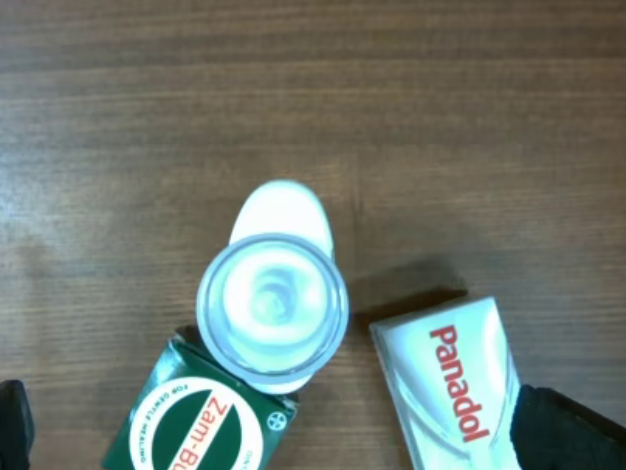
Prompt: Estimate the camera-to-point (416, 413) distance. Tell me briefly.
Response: About 211 mm from the camera.

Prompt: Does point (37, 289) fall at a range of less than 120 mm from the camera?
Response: no

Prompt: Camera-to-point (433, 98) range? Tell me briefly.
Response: Roughly 245 mm.

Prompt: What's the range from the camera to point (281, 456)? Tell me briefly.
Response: Point (281, 456) sits about 236 mm away.

